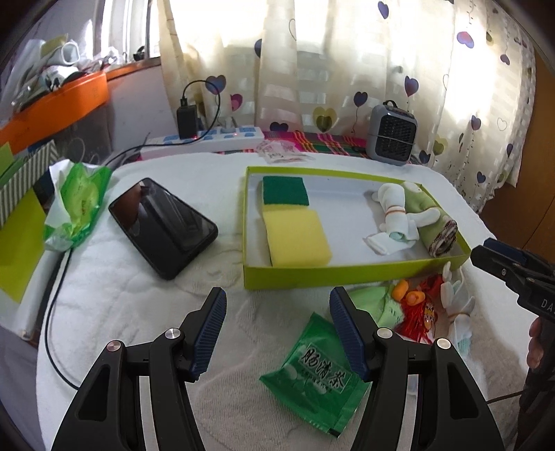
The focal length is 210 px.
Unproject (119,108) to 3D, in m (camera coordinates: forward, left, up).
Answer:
(0.346, 0.386, 0.313)

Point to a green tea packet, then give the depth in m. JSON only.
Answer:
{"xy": [317, 375], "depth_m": 0.126}

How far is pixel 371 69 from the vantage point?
1.176ft

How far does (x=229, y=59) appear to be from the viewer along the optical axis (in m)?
0.331

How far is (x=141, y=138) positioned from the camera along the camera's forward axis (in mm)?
417

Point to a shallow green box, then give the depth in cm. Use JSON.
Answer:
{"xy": [347, 272], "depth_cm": 16.7}

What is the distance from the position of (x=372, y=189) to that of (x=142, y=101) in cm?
52.7

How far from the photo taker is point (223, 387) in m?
0.121

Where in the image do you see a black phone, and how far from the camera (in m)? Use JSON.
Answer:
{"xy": [163, 227], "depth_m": 0.203}

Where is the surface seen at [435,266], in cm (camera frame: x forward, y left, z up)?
(18.3, -17.1, -3.2)

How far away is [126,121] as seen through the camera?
1.243ft

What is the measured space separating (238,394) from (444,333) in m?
0.203

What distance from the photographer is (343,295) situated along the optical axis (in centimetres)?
10.4

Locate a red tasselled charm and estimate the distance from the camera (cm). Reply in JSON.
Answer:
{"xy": [420, 312], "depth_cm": 15.4}

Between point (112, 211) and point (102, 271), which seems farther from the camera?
point (112, 211)

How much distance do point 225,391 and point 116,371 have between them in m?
0.098

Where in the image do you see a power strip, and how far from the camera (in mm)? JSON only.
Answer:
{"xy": [208, 141], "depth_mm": 368}

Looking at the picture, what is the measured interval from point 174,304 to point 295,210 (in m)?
0.141

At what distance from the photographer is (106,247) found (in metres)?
0.190

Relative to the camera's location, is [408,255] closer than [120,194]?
Yes

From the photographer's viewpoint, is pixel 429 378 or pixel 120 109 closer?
pixel 429 378

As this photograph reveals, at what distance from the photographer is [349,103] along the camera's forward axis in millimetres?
435

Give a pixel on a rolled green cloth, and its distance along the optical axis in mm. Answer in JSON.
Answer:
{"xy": [430, 232], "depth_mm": 212}
